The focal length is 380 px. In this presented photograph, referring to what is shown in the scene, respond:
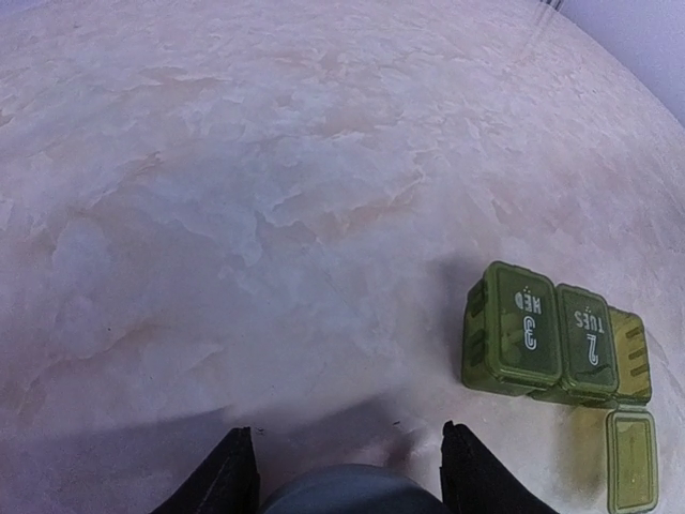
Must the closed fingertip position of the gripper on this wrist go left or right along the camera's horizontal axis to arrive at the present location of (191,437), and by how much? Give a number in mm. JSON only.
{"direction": "left", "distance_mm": 46}

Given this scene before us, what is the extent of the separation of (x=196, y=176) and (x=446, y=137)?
128 millimetres

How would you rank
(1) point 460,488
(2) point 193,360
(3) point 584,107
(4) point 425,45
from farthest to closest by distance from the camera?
(3) point 584,107
(4) point 425,45
(2) point 193,360
(1) point 460,488

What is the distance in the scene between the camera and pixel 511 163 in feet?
0.64

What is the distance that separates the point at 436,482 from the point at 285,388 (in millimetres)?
57

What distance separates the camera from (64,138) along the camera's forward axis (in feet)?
0.46

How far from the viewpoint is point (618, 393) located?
0.11 meters

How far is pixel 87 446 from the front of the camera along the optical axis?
0.09m

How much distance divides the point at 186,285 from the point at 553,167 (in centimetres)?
21.1

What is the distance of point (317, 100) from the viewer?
184 mm

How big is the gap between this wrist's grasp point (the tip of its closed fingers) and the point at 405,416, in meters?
0.03

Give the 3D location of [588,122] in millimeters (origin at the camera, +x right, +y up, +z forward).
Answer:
(206, 114, 260)

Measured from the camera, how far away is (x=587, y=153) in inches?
8.99

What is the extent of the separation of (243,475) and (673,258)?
11.35 inches

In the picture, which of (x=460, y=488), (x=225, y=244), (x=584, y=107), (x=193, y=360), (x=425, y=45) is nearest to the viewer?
(x=460, y=488)

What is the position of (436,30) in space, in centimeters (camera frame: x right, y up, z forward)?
(7.8, 19.3, 27.5)

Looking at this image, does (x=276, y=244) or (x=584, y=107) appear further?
(x=584, y=107)

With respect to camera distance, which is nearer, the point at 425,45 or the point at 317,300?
the point at 317,300

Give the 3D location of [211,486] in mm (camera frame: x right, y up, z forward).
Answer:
(-28, -48, 67)

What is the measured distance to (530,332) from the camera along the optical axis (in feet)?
0.35

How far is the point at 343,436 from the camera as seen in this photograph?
0.11 meters

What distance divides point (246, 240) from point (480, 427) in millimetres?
105

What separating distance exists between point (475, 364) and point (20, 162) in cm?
20.9

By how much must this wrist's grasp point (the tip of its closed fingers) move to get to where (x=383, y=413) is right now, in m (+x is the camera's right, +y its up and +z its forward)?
(0.011, 0.002, 0.017)

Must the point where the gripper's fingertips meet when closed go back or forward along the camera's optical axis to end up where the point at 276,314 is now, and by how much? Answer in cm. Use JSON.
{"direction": "forward", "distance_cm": 2.8}

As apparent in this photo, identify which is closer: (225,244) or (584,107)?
(225,244)

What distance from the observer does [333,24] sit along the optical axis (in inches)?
9.45
